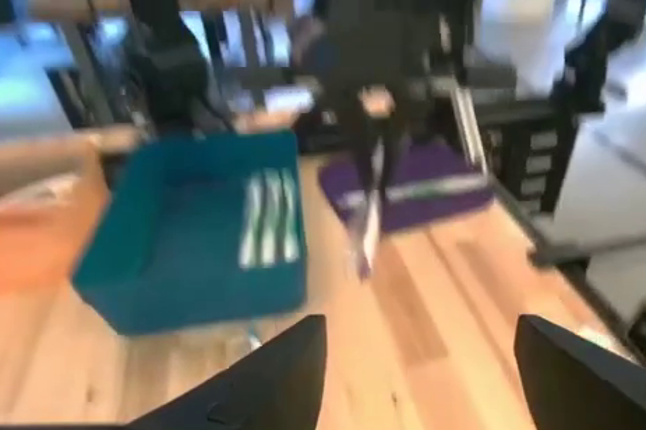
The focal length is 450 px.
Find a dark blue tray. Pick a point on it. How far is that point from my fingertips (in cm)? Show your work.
Where the fingertips would meet: pixel (429, 334), depth ≈ 11.0 cm
Dark blue tray: pixel (163, 279), depth ≈ 34.9 cm
Ahead = object depth − fingertip depth = 34.9 − 11.0 = 23.9 cm
Right of the fingertips ≈ -18.4 cm
Down from the fingertips ≈ 0.0 cm
Straight-line distance = √(ahead² + right² + down²) = √(23.9² + (-18.4)² + 0.0²) = 30.2 cm
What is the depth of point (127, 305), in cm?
36.0
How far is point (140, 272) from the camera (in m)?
0.45
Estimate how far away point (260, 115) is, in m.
0.73
